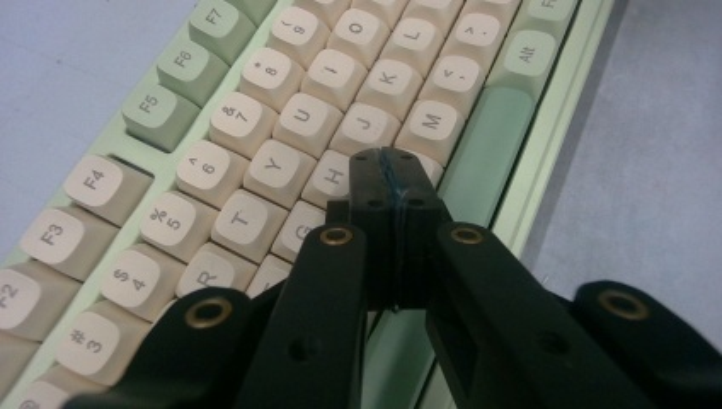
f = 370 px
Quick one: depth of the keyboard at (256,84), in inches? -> About 4.7 inches from the camera.
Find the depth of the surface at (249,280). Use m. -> Depth: 0.105 metres.
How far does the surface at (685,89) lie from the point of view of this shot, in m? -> The camera is 0.139 metres from the surface at (685,89).
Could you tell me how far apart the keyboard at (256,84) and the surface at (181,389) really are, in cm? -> roughly 9.5 centimetres
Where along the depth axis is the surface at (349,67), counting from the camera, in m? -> About 0.122 metres.
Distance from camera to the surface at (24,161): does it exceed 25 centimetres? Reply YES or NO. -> NO
